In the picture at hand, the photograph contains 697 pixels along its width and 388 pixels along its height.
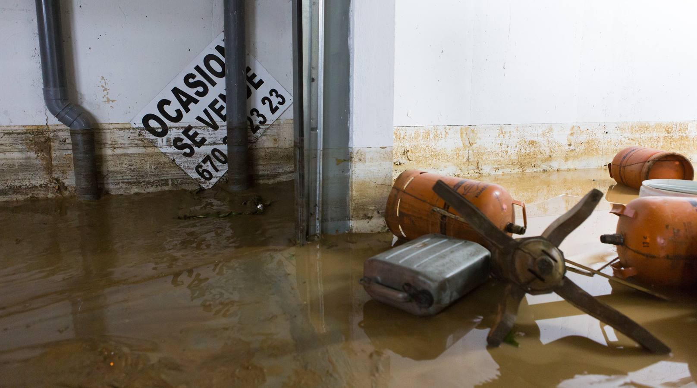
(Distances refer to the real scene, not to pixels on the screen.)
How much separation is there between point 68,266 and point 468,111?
471 centimetres

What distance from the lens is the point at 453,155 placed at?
20.3 feet

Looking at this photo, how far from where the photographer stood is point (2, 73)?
4.89 m

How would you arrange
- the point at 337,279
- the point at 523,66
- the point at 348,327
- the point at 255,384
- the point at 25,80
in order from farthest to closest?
1. the point at 523,66
2. the point at 25,80
3. the point at 337,279
4. the point at 348,327
5. the point at 255,384

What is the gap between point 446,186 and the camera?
250cm

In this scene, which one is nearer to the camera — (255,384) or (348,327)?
(255,384)

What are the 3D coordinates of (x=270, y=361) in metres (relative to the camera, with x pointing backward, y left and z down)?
(-2.21, 0.36, 0.77)

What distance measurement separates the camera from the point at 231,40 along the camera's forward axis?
5.43m

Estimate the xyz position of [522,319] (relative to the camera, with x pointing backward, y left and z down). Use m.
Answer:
(-2.62, -0.95, 0.68)

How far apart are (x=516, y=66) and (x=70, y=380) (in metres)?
5.97

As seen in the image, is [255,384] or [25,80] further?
[25,80]

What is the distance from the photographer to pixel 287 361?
7.31 feet

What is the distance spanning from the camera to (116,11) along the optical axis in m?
5.18

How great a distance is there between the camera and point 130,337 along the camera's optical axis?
95.3 inches

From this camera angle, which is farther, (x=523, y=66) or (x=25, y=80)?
(x=523, y=66)

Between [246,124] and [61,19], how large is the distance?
213cm

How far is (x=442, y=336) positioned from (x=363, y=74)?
2267 mm

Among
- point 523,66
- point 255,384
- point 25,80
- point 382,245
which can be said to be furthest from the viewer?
point 523,66

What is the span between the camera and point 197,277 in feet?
10.5

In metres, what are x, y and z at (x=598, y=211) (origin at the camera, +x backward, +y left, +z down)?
(-4.85, -2.51, 0.18)

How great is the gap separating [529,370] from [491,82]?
4.72 metres

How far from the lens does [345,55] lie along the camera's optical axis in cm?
385

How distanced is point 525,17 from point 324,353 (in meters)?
5.51
